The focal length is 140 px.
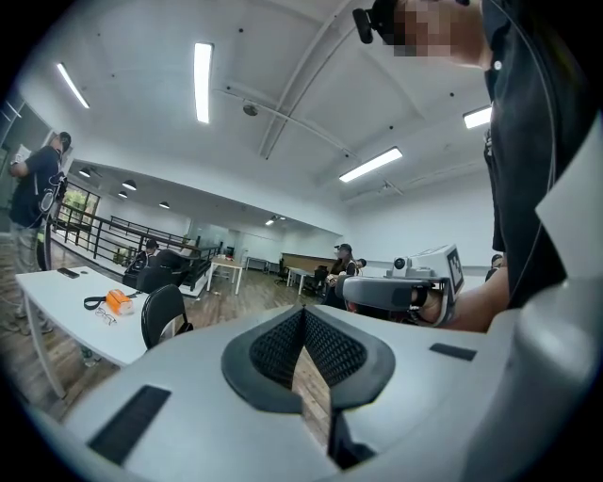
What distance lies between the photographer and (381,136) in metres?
1.95

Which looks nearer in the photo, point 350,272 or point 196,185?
point 350,272

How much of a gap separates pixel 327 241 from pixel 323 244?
23.1 centimetres

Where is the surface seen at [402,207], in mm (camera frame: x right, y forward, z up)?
(2273, 2770, 657)

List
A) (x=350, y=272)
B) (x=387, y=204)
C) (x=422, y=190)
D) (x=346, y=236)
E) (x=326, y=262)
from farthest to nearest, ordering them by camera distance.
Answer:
(x=326, y=262) → (x=346, y=236) → (x=387, y=204) → (x=422, y=190) → (x=350, y=272)

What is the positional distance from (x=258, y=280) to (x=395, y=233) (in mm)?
5190

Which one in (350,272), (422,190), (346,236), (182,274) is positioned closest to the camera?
(182,274)

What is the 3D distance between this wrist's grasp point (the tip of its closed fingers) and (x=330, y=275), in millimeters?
2079

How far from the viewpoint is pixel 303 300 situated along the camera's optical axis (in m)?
3.98

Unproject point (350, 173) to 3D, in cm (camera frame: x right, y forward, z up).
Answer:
(85.3, 231.7, 111.7)

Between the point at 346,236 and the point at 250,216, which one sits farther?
the point at 250,216

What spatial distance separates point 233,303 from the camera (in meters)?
2.65

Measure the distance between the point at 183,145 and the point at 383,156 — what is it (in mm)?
3980

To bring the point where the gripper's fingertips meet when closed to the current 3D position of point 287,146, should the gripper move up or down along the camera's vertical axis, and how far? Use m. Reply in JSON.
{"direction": "up", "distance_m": 1.999}

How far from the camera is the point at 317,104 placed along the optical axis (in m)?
1.70

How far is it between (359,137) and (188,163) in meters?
3.48

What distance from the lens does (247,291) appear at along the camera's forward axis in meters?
3.78

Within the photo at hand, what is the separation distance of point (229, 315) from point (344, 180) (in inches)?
126.42

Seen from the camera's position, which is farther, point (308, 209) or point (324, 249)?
point (324, 249)

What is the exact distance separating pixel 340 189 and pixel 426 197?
2209 millimetres

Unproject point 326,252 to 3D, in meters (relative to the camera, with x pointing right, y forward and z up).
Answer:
(0.862, 4.866, -0.559)

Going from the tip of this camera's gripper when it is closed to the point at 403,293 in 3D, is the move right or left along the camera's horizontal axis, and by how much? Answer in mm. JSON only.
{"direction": "right", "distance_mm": 80}

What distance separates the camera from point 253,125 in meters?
2.32

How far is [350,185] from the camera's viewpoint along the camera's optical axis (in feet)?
11.64

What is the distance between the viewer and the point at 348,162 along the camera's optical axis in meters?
2.80

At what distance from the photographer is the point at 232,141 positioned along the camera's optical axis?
279.0cm

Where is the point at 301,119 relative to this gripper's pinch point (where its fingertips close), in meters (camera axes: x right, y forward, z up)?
(-0.003, 1.854, 2.015)
